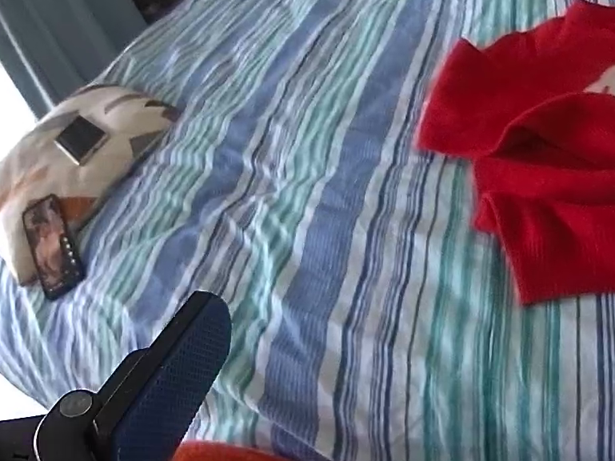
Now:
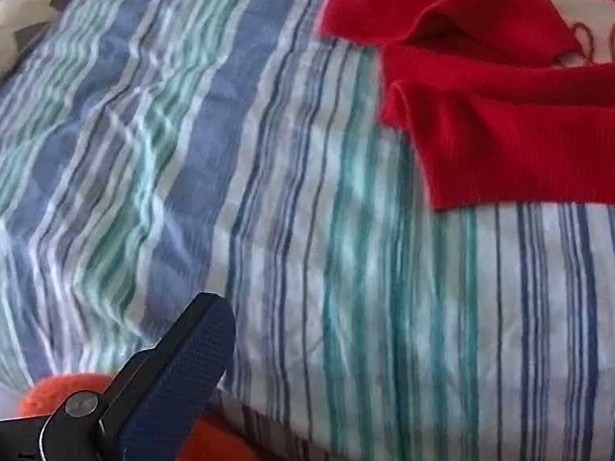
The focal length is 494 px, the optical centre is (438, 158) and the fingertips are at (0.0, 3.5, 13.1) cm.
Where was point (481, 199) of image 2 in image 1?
[564, 293]
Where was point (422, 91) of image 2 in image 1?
[510, 200]
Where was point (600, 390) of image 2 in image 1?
out of view
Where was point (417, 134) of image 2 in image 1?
[507, 239]
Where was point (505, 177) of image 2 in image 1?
[585, 272]
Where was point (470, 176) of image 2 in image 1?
[554, 273]
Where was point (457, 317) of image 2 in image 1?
[541, 397]
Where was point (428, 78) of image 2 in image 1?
[514, 188]
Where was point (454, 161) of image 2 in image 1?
[540, 261]
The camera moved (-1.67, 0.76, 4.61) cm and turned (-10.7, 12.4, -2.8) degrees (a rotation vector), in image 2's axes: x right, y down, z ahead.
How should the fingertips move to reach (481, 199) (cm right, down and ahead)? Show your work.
Same point in image 1: (564, 293)
Lens distortion: too large to triangulate
Depth by eye ≈ 31.8 cm
Right of the camera = (x - centre x) * depth / focal length = (481 - 438) * 31.8 / 494 = 2.8 cm
Down from the camera = (y - centre y) * depth / focal length = (199 - 158) * 31.8 / 494 = 2.6 cm
From the fingertips = (right, down, depth) - fingertips = (2.8, 2.6, 31.8) - (0.0, 3.5, 13.1) = (2.8, -0.9, 18.7) cm
Would closing now pinch that exact spot? no
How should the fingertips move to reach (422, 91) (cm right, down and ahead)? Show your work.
Same point in image 1: (510, 200)
Lens distortion: small
With the camera's turn undone = (510, 200) rotated by (10.7, -12.4, 2.8) degrees = (402, 108)
Parallax in x = 402 - 422 = -20 px
Pixels from centre = 402 - 438 = -36 px
Depth = (focal length * move right - pixels from centre * move ahead) / parallax = (494 * (-1.67) - (-36) * 4.61) / (-20) = (-824.98 - (-165.96)) / (-20) = -659.02 / (-20) = 33.0 cm
Right of the camera = (x - centre x) * depth / focal length = (422 - 438) * 33.0 / 494 = -1.1 cm
Down from the camera = (y - centre y) * depth / focal length = (91 - 158) * 33.0 / 494 = -4.5 cm
From the fingertips = (right, down, depth) - fingertips = (-1.1, -4.5, 33.0) - (0.0, 3.5, 13.1) = (-1.1, -8.0, 19.9) cm
Would closing now pinch that exact spot? no
